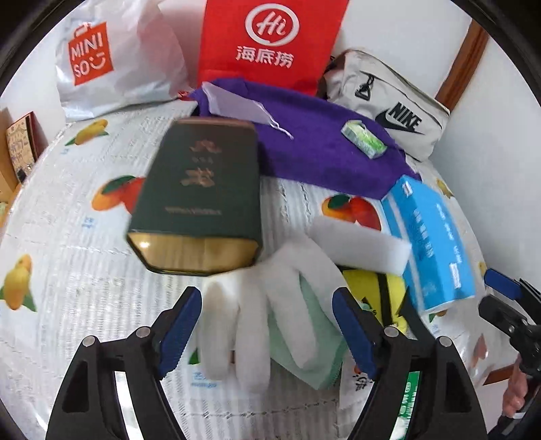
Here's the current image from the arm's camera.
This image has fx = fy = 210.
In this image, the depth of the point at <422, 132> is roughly 336 mm.
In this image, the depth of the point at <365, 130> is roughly 305 mm.
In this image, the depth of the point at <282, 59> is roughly 260 mm.
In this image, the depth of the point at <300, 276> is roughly 128 mm.
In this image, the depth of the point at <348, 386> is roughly 107 mm.
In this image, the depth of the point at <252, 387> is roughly 92 mm.
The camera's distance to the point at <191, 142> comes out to 134 mm.
